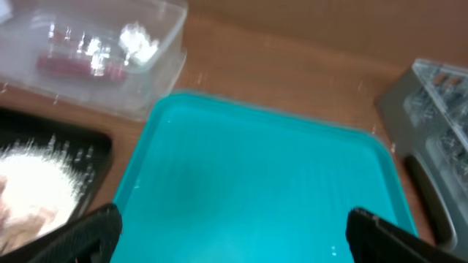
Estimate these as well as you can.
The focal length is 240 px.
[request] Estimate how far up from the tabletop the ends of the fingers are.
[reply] 21.0 cm.
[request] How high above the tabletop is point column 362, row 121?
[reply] 0.0 cm.
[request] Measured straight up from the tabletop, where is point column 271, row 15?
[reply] 4.3 cm.
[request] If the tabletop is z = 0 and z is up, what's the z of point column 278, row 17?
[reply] 4.3 cm.
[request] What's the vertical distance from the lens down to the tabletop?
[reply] 30.4 cm.
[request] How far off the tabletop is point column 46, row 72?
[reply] 4.6 cm.
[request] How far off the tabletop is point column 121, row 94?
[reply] 4.0 cm.
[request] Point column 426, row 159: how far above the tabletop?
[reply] 4.3 cm.
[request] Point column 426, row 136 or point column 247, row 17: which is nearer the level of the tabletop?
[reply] Point column 247, row 17.
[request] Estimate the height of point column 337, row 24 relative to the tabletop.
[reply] 6.3 cm.
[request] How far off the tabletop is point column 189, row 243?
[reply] 0.0 cm.
